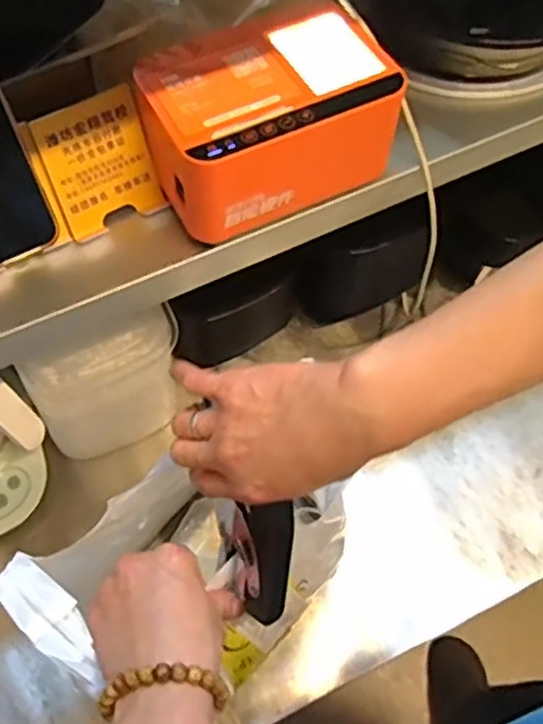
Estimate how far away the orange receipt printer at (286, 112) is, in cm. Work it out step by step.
Opposite edges: (152, 163), (400, 67)
Actual span: about 19.6 cm
Span in the image = sqrt((400 - 152)^2 + (163 - 67)^2) = 266 px
Focal length: about 700 px
Distance from the camera = focal length * actual span / span in the image = 700 * 19.6 / 266 = 51.6 cm
